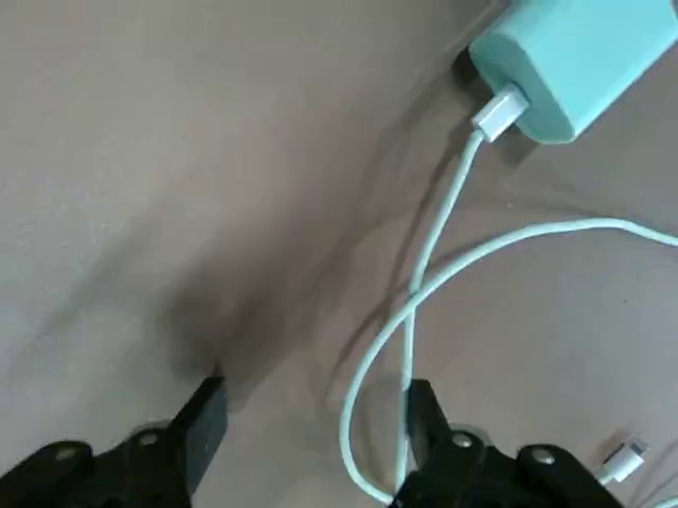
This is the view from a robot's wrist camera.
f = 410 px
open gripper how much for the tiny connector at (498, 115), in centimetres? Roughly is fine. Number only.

1

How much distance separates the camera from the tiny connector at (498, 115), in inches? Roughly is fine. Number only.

5

